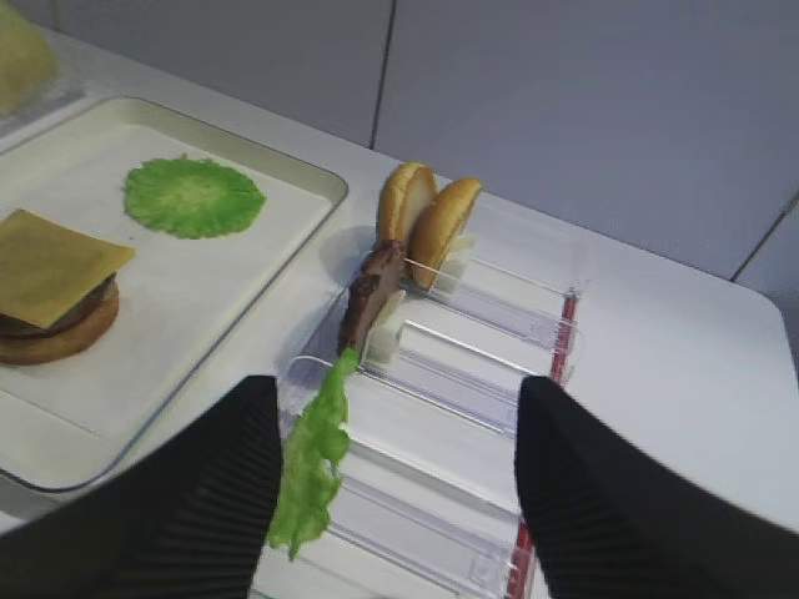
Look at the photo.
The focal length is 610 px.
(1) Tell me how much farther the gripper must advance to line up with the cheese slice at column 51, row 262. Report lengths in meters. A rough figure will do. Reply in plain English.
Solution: The axial distance from the jaws to the cheese slice at column 51, row 262 is 0.27 meters.
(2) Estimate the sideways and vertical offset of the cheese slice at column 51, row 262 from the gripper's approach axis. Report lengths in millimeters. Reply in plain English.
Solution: To line the gripper up with the cheese slice at column 51, row 262 in its own frame, it should move 222 millimeters to the left and 66 millimeters down.
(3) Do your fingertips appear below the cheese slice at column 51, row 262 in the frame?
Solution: Yes.
